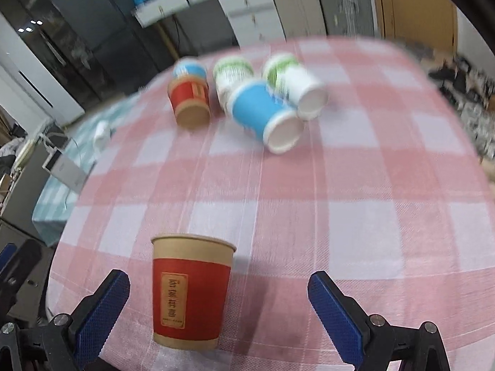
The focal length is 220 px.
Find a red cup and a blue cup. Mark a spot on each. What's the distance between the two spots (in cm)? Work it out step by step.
Red cup: at (191, 267), depth ≈ 14.0 cm
Blue cup: at (272, 120), depth ≈ 19.8 cm
Gap across the image ≈ 14.5 cm
Depth gap = 19.8 - 14.0 = 5.8 cm
Distance = sqrt(gap across the image^2 + depth gap^2) = sqrt(14.5^2 + 5.8^2) = 15.6 cm
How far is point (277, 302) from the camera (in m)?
0.167
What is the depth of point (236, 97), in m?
0.227
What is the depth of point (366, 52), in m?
0.284
